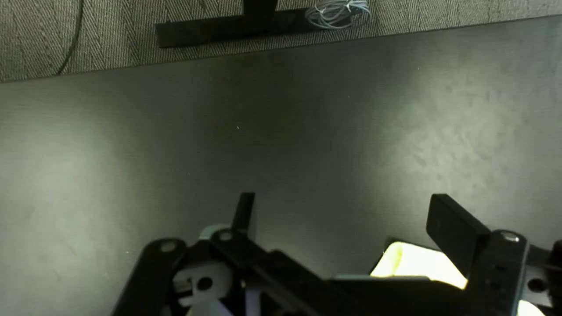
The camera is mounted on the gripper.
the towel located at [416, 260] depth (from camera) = 457 mm
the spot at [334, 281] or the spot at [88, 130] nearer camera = the spot at [334, 281]
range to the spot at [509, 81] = 430 mm
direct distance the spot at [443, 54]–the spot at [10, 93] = 530 mm
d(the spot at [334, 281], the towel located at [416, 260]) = 416 mm
